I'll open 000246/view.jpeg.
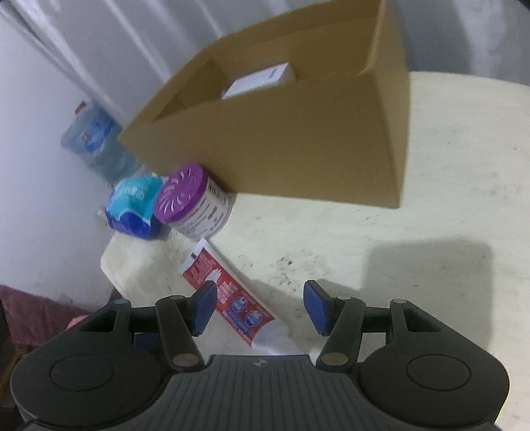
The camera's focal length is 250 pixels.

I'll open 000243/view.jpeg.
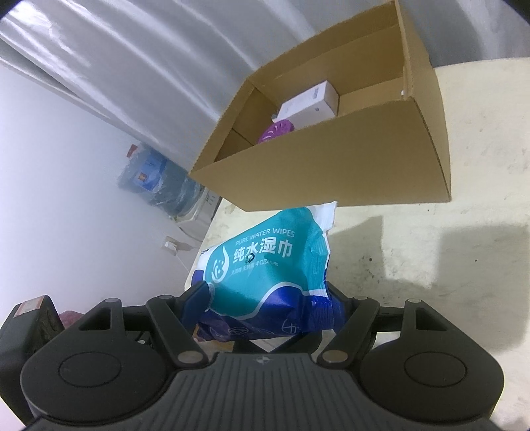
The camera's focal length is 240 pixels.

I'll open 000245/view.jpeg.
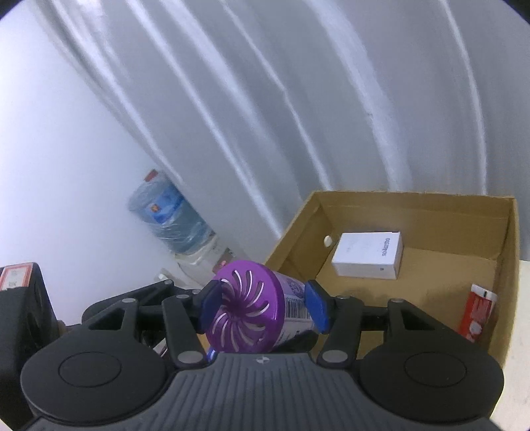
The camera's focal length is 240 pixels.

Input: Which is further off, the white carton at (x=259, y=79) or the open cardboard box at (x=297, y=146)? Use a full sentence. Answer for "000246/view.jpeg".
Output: Of the white carton at (x=259, y=79) and the open cardboard box at (x=297, y=146), the one farther from the camera is the white carton.
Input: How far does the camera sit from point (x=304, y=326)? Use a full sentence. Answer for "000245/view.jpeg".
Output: Relative to the camera, point (x=304, y=326) sits at a depth of 13.9 cm.
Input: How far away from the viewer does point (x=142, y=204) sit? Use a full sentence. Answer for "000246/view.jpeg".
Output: The image puts point (x=142, y=204) at a depth of 28.1 cm.
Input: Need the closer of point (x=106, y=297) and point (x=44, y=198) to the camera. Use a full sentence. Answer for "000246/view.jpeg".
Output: Measured from the camera, the closer of point (x=106, y=297) and point (x=44, y=198) is point (x=44, y=198).
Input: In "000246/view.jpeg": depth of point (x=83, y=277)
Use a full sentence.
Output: Measured from the camera, point (x=83, y=277) is 108.3 cm away.
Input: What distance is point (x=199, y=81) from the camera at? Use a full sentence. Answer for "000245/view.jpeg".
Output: Point (x=199, y=81) lies at roughly 46.5 cm from the camera.
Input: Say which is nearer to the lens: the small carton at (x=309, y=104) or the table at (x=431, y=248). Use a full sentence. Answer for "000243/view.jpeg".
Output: Looking at the small carton at (x=309, y=104) and the table at (x=431, y=248), what sits nearer the lens is the table.
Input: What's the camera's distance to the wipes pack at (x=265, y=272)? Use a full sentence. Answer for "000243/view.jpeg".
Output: The wipes pack at (x=265, y=272) lies at roughly 11.4 cm from the camera.
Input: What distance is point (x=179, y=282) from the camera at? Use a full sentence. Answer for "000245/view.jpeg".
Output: The depth at point (x=179, y=282) is 138.4 cm.
